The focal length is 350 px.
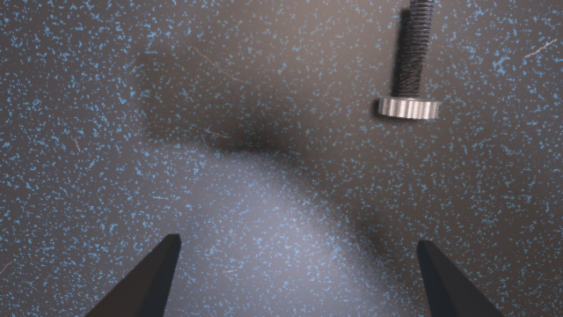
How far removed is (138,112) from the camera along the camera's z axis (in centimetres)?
16.9

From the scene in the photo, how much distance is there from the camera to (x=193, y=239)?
0.604 feet

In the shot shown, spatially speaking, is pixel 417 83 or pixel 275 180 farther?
pixel 275 180

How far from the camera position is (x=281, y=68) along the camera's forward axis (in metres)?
0.161

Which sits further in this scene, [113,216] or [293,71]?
[113,216]

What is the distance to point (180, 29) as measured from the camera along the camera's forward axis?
15.9 cm

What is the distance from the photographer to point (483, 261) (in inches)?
7.07

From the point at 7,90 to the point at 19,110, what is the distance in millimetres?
11

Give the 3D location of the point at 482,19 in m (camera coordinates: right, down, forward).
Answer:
(0.086, -0.059, 0.152)

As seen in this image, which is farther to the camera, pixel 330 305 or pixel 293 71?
pixel 330 305

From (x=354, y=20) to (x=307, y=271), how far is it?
0.124 metres

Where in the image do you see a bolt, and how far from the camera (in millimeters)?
[413,68], 144 millimeters

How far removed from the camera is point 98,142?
17.3 centimetres

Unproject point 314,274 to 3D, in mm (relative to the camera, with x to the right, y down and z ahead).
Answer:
(17, 61, 186)

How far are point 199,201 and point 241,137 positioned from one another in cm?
4.0

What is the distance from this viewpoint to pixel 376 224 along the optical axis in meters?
0.177

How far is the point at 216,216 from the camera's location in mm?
180

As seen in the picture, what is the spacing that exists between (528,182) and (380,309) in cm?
9.7
